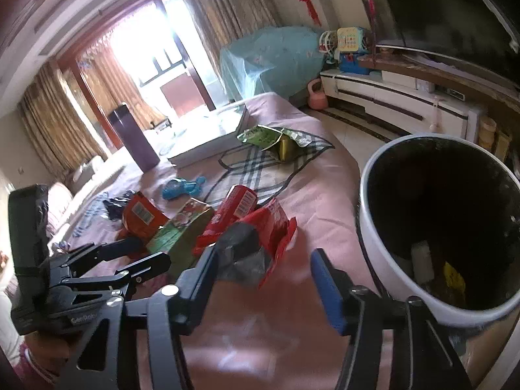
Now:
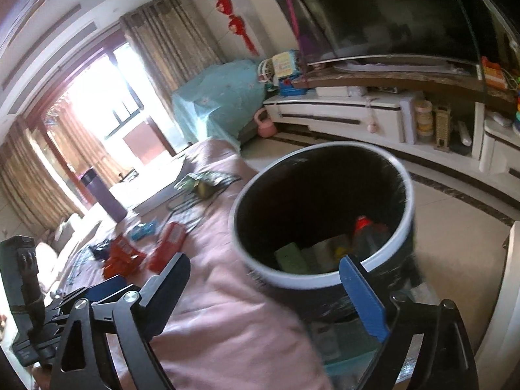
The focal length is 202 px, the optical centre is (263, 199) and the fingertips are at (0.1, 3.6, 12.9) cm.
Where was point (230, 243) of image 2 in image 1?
[352, 242]
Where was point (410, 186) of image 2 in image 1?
out of view
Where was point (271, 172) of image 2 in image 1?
[393, 150]
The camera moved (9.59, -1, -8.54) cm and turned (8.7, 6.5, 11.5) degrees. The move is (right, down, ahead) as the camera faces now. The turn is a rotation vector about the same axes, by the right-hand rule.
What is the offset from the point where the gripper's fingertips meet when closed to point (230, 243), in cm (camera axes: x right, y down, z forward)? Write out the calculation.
Same point in image 1: (352, 242)
Lens distortion: small
Corrected for the turn = (352, 242) rotated by (-8.7, -6.5, -11.5) degrees = (338, 256)
Parallax in x = 338 - 230 = 108 px
Pixels from centre = 338 - 263 = 75 px
Depth = (focal length * move right - pixels from centre * move ahead) / parallax = (202 * 9.59 - 75 * (-8.54)) / 108 = (1937.18 - (-640.5)) / 108 = 2577.68 / 108 = 23.9 cm
Right of the camera = (x - centre x) * depth / focal length = (230 - 263) * 23.9 / 202 = -3.9 cm
Down from the camera = (y - centre y) * depth / focal length = (243 - 199) * 23.9 / 202 = 5.2 cm
Offset = (right, down, depth) - fingertips = (-3.9, 5.2, 23.9) - (0.1, 3.6, 12.9) = (-4.0, 1.6, 11.0) cm
Is that point where the fingertips would close? no
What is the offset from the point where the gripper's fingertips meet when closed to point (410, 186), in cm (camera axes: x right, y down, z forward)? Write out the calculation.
Same point in image 1: out of view, so can't triangulate
Depth by eye ~ 15.2 cm
Right of the camera ~ 13.7 cm
Down from the camera ~ -1.2 cm
Offset = (right, down, depth) - fingertips = (13.7, -1.2, 15.2) - (0.1, 3.6, 12.9) = (13.6, -4.8, 2.3) cm
Is that point where the fingertips would close? no
